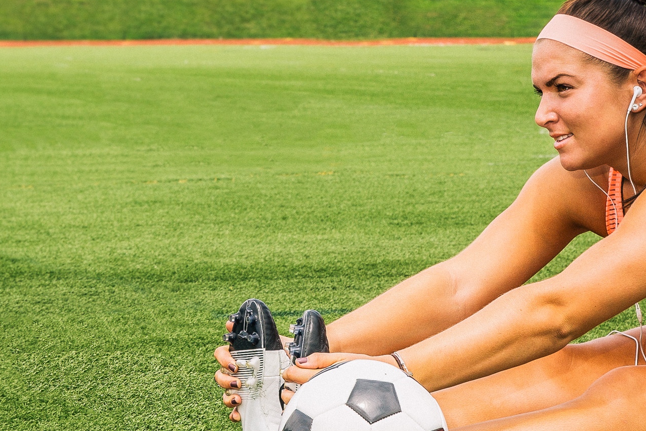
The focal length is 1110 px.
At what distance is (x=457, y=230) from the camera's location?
228 inches

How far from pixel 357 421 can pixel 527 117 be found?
891 cm

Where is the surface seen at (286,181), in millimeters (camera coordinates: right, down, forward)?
(-243, -232, 7593)

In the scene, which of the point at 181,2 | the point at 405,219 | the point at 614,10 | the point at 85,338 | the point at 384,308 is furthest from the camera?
the point at 181,2

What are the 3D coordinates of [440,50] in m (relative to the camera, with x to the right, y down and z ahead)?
(2.23, -3.14, 21.03)

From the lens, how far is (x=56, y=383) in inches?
143

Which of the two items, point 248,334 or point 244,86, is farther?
point 244,86

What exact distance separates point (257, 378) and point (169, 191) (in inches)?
182

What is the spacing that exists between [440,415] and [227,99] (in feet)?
33.7

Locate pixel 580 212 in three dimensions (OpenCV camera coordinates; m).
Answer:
(0.69, -0.01, 2.93)

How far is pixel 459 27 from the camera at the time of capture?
27.2 metres

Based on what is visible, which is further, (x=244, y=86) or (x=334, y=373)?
(x=244, y=86)

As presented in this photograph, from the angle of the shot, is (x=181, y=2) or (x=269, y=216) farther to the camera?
(x=181, y=2)

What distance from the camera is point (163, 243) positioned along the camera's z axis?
5.74m

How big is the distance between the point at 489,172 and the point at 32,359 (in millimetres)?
4425

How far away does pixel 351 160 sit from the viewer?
839cm

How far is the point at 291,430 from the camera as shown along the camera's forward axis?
2468 millimetres

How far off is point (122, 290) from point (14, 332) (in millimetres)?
654

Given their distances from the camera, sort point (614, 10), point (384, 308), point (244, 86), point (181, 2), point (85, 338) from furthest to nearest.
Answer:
1. point (181, 2)
2. point (244, 86)
3. point (85, 338)
4. point (384, 308)
5. point (614, 10)

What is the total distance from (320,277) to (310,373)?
95.3 inches

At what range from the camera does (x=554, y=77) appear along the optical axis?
248cm

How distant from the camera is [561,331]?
240cm

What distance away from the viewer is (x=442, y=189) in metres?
7.01
